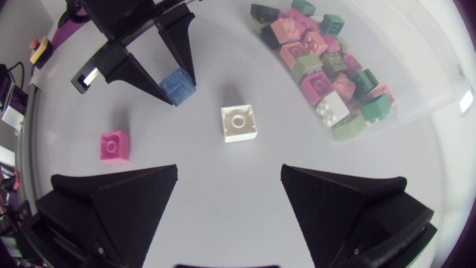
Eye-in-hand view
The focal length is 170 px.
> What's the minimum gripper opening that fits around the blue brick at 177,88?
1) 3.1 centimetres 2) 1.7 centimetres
1
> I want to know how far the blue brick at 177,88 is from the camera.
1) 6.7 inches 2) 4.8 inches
1
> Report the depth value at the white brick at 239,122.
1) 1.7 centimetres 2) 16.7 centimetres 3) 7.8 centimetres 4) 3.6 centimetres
2
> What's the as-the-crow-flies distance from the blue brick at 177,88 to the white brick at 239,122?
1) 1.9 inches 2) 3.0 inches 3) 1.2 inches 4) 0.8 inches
2
